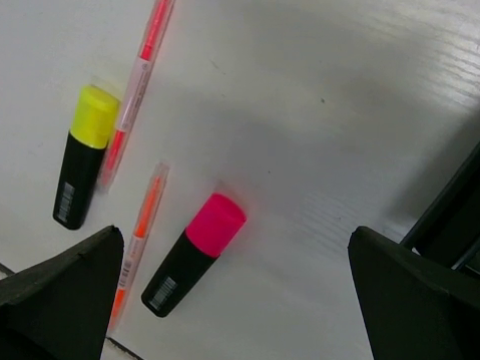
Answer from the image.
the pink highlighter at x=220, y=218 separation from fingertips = 3 in
